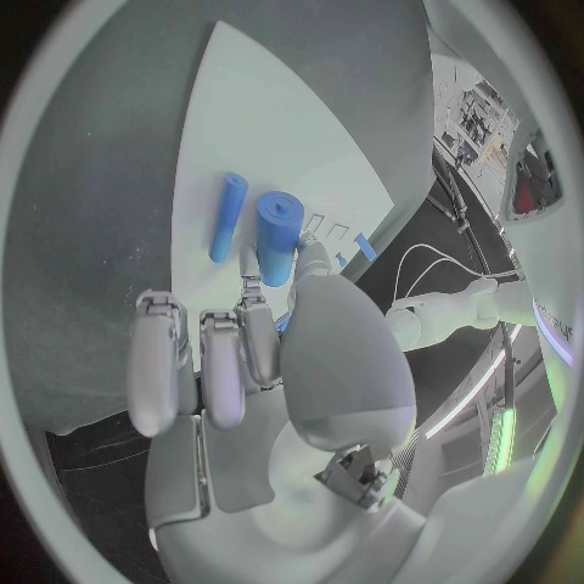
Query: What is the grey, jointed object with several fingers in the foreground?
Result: It is a robotic hand.
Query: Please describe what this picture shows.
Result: The picture shows a wrist-level view of a grey robotic hand reaching towards several blue objects on a pale, flat surface.
Query: Which one is less deep in the scene, the board at pixel (304, 122) or the point at (355, 153)?
Result: The board at pixel (304, 122).
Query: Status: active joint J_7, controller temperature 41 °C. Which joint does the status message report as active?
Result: The active joint is J_7.
